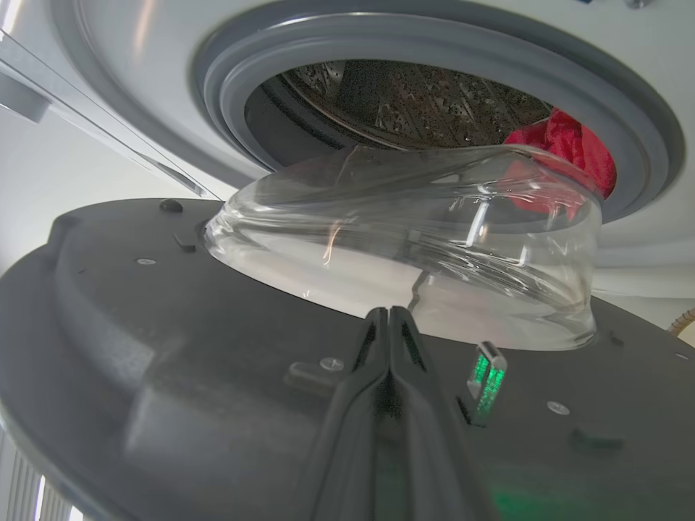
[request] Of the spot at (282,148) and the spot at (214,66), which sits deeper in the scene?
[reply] The spot at (282,148).
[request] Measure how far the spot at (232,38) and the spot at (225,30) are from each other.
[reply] 0.2 inches.
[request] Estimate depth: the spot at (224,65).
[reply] 7.5 inches.
